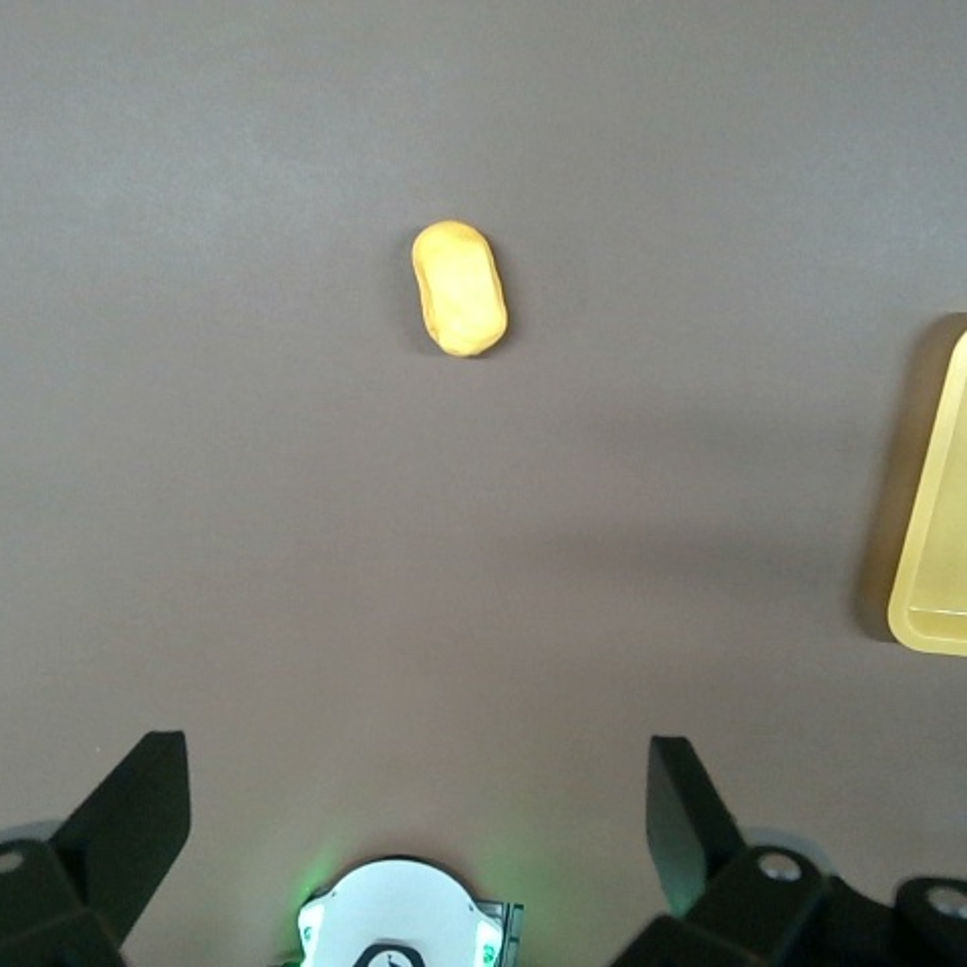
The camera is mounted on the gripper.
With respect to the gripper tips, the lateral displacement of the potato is 0.6 centimetres right.
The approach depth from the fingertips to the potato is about 37.6 centimetres.
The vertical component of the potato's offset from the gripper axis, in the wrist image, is 16.6 centimetres up.
